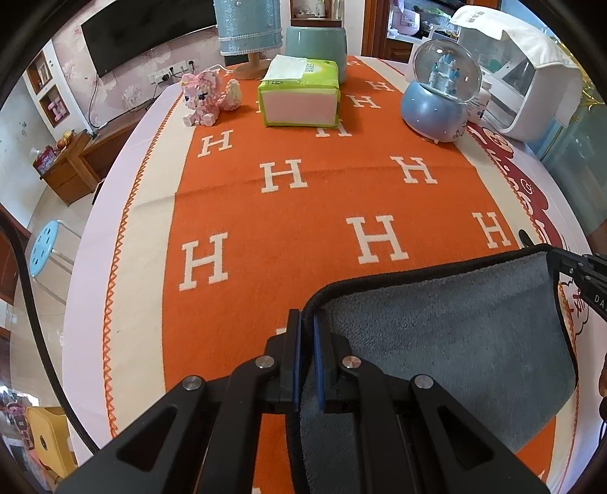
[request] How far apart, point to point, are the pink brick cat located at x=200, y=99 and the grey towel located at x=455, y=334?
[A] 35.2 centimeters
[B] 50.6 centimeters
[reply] [A] 35.2 centimeters
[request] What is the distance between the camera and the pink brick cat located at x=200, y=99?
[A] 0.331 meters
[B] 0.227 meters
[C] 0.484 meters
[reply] [B] 0.227 meters
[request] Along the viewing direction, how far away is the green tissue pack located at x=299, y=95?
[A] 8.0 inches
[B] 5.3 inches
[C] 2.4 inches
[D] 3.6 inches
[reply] [A] 8.0 inches
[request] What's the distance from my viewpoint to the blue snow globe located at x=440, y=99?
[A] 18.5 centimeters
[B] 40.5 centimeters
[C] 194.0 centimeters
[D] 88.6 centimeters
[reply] [A] 18.5 centimeters
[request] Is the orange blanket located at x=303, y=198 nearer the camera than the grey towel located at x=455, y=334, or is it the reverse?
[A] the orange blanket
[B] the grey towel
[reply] [B] the grey towel
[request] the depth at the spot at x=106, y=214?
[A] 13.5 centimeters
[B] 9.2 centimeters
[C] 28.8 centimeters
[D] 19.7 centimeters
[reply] [D] 19.7 centimeters
